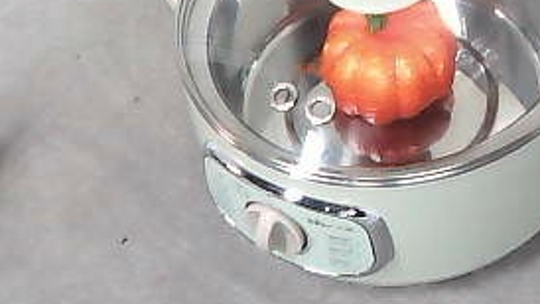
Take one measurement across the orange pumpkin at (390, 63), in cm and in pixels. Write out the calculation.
Actual span ≈ 7.9 cm
Endpoints: (320, 72), (453, 56)
Apparent span = √((453 − 320)² + (72 − 56)²) = 134 px
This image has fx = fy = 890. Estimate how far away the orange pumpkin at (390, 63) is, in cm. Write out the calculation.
Depth = focal length × actual span / apparent span = 890 × 7.9 / 134 = 52.5 cm
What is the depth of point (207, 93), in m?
0.50
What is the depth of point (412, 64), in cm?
51.4
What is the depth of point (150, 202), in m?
0.63
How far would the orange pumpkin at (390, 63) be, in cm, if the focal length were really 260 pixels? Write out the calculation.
Depth = focal length × actual span / apparent span = 260 × 7.9 / 134 = 15.3 cm
